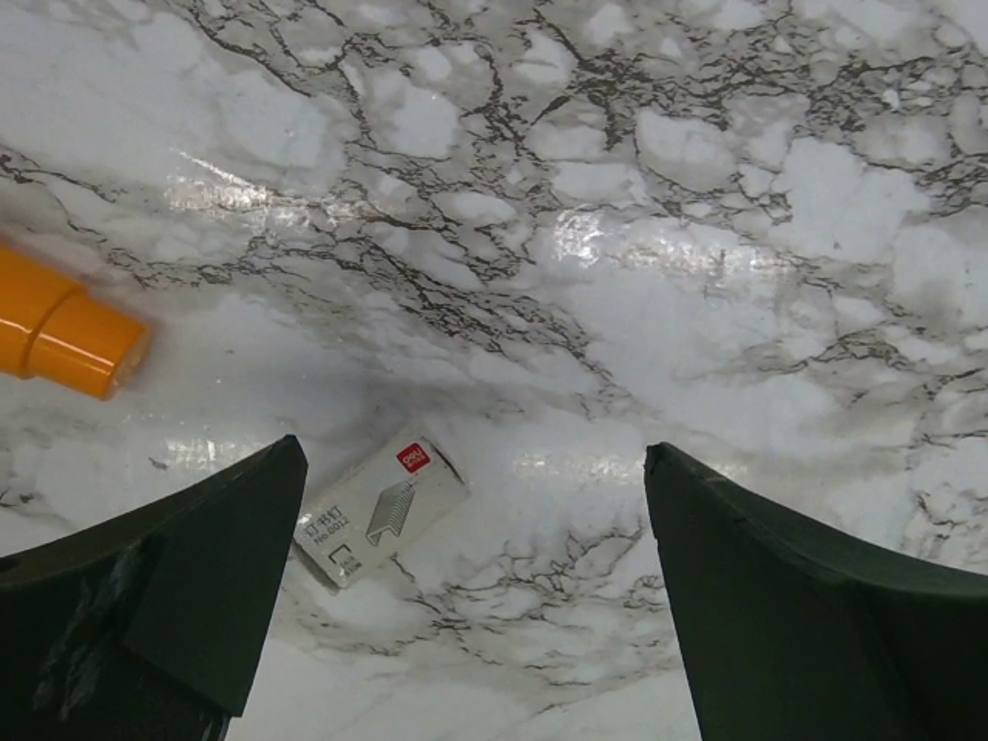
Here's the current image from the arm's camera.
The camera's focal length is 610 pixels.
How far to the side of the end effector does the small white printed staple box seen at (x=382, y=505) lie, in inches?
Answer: left: 1.2
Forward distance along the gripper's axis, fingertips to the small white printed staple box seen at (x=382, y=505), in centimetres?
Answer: 1.3
